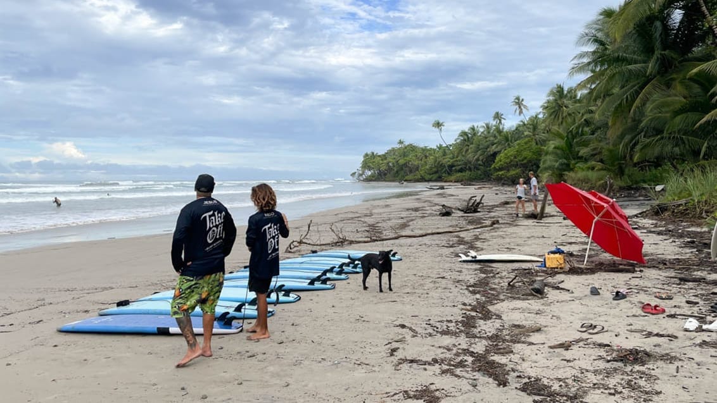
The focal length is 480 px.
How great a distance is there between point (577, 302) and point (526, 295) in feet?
2.21

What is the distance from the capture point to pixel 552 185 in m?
8.80

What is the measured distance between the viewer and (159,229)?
18.6 m

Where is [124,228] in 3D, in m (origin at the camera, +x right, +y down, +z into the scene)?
(-9.57, 1.09, 19.55)

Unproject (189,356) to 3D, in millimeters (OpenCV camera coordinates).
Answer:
(-1532, 1403, 4320)

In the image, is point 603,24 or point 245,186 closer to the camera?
point 603,24

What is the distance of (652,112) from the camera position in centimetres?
1927

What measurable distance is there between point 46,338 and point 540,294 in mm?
6077

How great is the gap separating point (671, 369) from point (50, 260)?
494 inches

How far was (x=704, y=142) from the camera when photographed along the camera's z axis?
1870 centimetres

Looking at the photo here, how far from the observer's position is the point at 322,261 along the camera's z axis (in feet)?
31.4

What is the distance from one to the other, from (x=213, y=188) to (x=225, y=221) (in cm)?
43

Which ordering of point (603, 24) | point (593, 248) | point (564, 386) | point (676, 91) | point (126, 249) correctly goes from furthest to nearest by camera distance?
1. point (603, 24)
2. point (676, 91)
3. point (126, 249)
4. point (593, 248)
5. point (564, 386)

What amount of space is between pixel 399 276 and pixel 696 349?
4.62 metres

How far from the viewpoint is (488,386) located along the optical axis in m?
3.80

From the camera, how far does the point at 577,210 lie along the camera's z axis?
8.32 metres

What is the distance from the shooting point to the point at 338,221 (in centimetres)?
1950

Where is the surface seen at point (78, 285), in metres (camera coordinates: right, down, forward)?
(-5.09, 1.53, 8.70)

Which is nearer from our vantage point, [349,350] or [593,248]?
[349,350]

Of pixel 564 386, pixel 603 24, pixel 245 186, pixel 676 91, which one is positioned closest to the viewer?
pixel 564 386

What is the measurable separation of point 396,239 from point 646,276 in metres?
6.92

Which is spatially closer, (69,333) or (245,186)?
(69,333)

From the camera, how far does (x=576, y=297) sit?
21.2 ft
